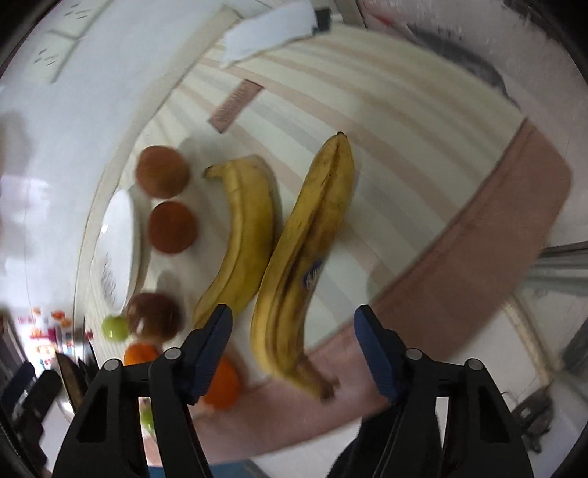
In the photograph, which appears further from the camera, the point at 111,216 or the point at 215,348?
the point at 111,216

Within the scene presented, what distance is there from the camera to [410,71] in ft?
0.425

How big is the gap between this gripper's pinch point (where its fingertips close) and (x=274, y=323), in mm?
14

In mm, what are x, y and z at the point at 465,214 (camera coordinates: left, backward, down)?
(-112, -114, -23)

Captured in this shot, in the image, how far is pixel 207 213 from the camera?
0.218 metres

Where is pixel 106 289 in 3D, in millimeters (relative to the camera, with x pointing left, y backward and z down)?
(377, -344, 81)

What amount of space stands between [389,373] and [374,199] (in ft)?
0.366

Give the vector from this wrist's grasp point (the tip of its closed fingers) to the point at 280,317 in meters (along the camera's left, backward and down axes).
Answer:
(0.008, -0.003, 0.005)

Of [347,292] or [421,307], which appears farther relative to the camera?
[347,292]

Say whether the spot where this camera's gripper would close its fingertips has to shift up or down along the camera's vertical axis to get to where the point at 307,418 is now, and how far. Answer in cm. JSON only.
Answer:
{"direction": "down", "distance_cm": 10.6}

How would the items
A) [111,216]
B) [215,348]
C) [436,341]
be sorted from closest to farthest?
[215,348] → [436,341] → [111,216]

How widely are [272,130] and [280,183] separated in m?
0.056

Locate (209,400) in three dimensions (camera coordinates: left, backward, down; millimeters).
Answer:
(70, -152, 127)

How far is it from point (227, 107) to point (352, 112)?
153mm

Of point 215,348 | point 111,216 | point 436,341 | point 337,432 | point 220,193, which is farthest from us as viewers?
point 111,216

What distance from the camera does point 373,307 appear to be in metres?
0.139

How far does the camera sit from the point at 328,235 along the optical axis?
0.443ft

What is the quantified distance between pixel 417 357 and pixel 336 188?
0.335 feet

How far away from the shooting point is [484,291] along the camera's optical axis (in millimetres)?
104

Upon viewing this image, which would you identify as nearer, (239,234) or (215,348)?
(215,348)

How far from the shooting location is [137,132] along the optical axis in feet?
1.049

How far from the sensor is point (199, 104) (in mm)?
253

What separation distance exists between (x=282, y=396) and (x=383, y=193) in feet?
0.587

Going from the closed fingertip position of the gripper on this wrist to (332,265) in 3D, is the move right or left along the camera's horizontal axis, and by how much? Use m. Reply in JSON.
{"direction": "right", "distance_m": 0.027}

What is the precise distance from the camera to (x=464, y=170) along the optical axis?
0.114 metres

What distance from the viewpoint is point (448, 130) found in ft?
0.388

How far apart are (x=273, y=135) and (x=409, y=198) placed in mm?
128
